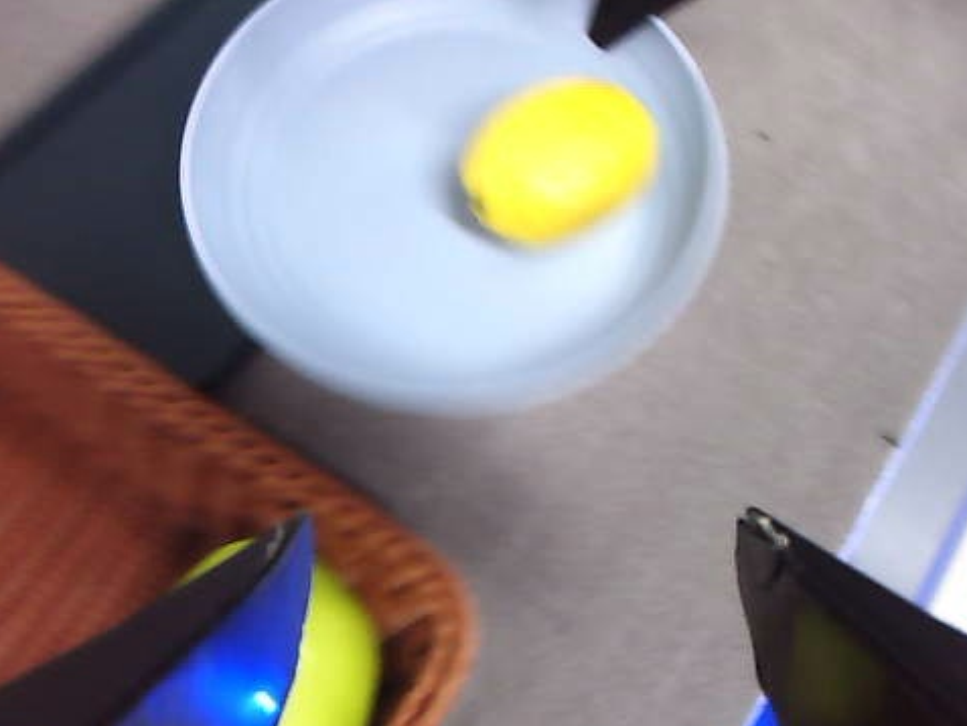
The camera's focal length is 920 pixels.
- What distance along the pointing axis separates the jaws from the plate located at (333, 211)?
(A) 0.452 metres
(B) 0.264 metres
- (B) 0.264 metres
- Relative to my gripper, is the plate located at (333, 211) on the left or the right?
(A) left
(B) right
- (A) left
